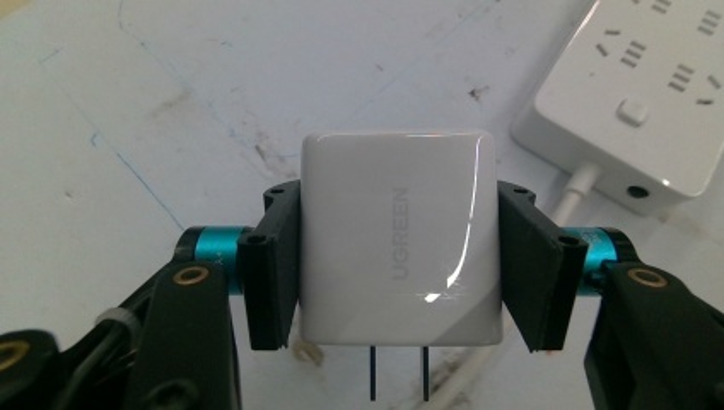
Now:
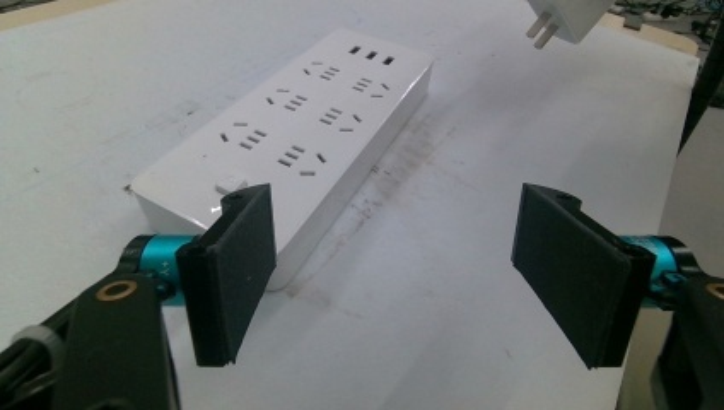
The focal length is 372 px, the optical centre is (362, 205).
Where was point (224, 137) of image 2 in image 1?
[602, 50]
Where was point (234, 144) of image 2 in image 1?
[616, 59]
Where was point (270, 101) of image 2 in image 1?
[634, 0]
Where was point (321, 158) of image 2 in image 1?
[714, 81]
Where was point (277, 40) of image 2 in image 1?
out of view
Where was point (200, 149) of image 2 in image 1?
[584, 65]
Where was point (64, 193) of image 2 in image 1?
[417, 97]
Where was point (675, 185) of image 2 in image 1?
out of view
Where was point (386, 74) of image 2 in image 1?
out of view
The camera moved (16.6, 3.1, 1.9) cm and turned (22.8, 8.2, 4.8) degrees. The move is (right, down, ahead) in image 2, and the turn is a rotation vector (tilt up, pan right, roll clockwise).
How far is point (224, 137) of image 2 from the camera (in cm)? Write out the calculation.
Match in image 1: (602, 50)
Lens distortion: small
Without the rotation = (602, 50) rotated by (-22.8, -8.2, -4.8) degrees = (511, 197)
Disparity in x = 511 - 224 = 287 px
Pixels from centre = 511 - 362 = 149 px
Depth = (focal length * move right - pixels from centre * move ahead) / disparity = (372 * 16.6 - 149 * 1.9) / 287 = (6175.2 - 283.1) / 287 = 5892.1 / 287 = 20.5 cm
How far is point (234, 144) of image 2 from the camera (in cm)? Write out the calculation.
Match in image 1: (616, 59)
Lens distortion: small
Without the rotation = (616, 59) rotated by (-22.8, -8.2, -4.8) degrees = (524, 203)
Disparity in x = 524 - 234 = 290 px
Pixels from centre = 524 - 362 = 162 px
Depth = (focal length * move right - pixels from centre * move ahead) / disparity = (372 * 16.6 - 162 * 1.9) / 290 = (6175.2 - 307.8) / 290 = 5867.4 / 290 = 20.2 cm
